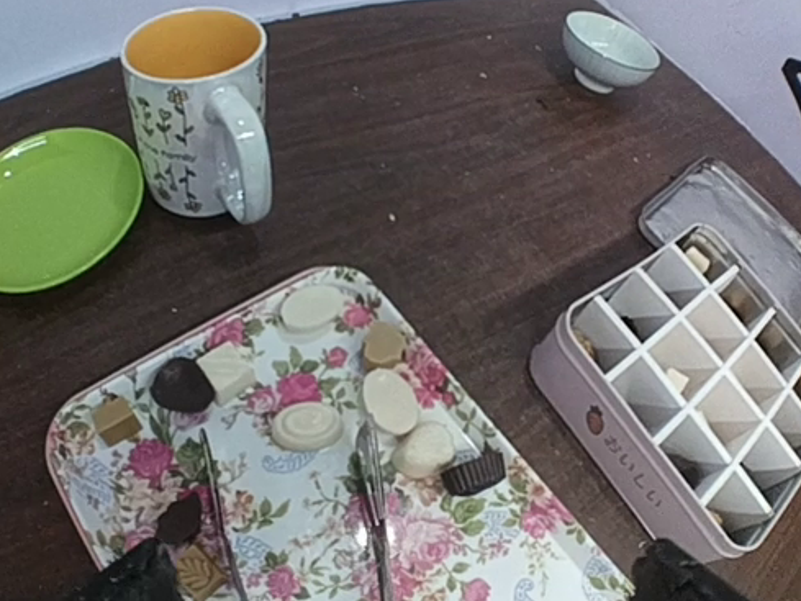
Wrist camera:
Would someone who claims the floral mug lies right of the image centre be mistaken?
Yes
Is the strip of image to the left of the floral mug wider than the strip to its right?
No
